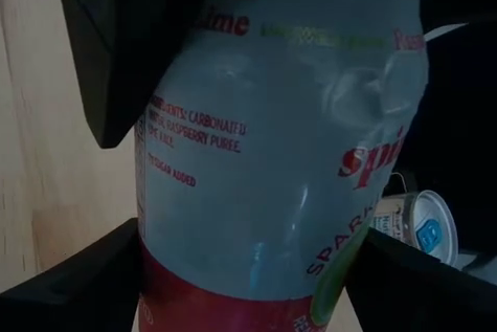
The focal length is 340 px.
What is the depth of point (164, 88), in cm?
6.1
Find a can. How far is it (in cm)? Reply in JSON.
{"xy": [273, 124], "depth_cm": 5.6}
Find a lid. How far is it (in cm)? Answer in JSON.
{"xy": [433, 220], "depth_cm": 20.5}
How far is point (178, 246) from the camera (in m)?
0.07
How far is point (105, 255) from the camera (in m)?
0.08
